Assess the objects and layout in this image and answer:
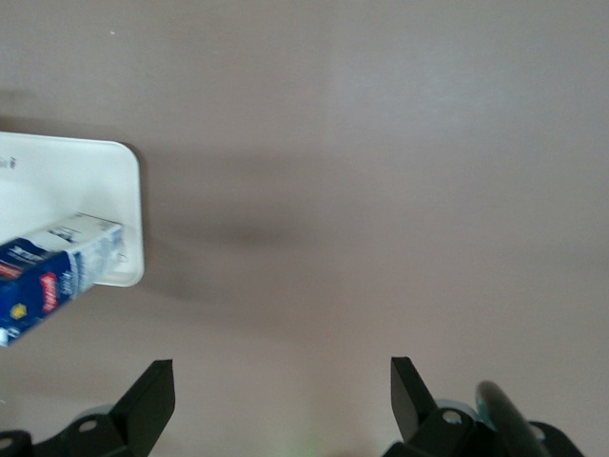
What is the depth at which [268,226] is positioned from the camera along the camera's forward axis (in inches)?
21.12

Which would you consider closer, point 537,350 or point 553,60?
point 553,60

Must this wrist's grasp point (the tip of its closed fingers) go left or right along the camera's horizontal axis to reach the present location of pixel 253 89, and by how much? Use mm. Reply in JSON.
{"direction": "left", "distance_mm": 60}

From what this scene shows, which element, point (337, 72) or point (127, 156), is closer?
point (337, 72)

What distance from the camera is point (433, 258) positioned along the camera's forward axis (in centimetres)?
53.2

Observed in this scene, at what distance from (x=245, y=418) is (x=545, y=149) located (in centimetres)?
62.6

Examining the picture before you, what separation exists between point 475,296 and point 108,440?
21.33 inches

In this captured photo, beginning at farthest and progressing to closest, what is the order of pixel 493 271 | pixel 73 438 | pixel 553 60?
1. pixel 493 271
2. pixel 553 60
3. pixel 73 438

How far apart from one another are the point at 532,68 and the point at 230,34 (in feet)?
1.25

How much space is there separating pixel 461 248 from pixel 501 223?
2.48 inches

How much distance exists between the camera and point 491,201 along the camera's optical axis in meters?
0.50

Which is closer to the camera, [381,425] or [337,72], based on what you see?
[337,72]

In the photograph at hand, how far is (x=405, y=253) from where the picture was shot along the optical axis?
0.53 m

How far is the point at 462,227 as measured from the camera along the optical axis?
0.52 metres

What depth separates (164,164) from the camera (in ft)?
1.71

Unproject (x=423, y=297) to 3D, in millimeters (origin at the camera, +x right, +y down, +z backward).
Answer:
(175, 101, -550)

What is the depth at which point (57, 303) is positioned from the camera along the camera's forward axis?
436mm

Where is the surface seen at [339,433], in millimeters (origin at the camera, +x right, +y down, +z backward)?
(56, 352, -633)

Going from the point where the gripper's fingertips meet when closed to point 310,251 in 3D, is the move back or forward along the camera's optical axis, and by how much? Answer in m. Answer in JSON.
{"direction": "forward", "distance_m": 0.379}

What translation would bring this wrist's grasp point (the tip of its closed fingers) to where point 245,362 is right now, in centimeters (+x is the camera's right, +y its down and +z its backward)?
(-9.1, 15.8, -44.1)

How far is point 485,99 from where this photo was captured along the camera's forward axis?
1.535 feet

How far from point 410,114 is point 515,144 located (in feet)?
0.47

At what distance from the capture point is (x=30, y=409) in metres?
0.67

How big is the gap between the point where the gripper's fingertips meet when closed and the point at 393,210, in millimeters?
387

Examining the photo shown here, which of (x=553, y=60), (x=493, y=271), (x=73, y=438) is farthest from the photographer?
(x=493, y=271)

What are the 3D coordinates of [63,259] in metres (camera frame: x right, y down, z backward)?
(-0.290, 0.035, -0.434)
